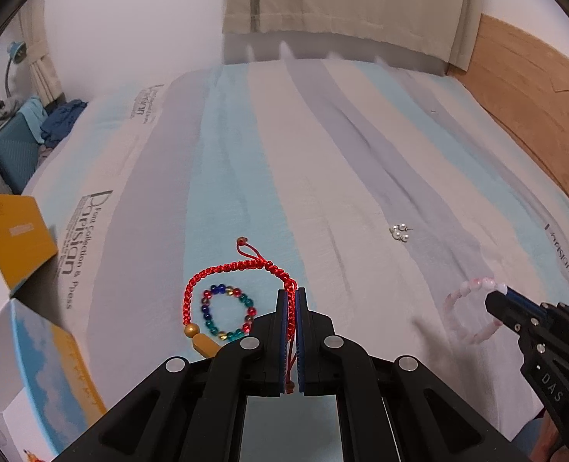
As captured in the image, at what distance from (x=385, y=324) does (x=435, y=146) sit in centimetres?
50.5

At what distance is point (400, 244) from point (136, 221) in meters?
0.396

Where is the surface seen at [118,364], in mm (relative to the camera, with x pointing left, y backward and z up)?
(191, -189, -148)

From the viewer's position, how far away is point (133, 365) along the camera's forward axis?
0.629 ft

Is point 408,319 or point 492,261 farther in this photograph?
point 492,261

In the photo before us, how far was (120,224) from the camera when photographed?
12.71 inches

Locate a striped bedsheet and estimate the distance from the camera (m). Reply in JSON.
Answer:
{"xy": [331, 173], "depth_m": 0.398}

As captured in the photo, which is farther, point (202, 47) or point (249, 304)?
point (202, 47)

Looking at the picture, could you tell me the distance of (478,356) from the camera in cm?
19.2

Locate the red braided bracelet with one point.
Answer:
(231, 268)

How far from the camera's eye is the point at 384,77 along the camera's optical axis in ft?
2.500

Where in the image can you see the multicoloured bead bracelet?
[227, 314]

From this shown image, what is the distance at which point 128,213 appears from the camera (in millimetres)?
337

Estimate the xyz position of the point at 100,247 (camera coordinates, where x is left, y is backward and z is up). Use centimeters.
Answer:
(29.1, -29.1, -2.2)

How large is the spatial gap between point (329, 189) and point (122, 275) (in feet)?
1.093

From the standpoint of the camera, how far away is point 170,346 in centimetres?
21.2

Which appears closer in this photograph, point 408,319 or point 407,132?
point 408,319

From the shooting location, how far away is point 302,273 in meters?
0.272

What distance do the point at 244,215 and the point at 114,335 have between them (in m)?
0.242

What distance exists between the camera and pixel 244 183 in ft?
1.239
